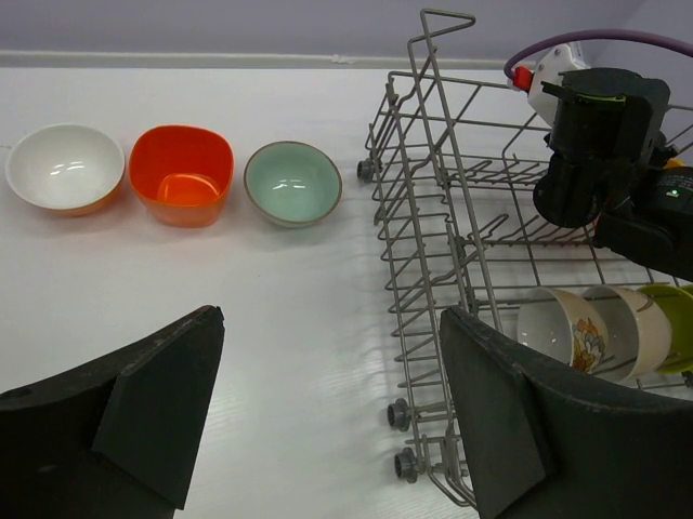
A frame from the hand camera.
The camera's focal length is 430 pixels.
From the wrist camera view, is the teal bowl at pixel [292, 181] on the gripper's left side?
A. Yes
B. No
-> A.
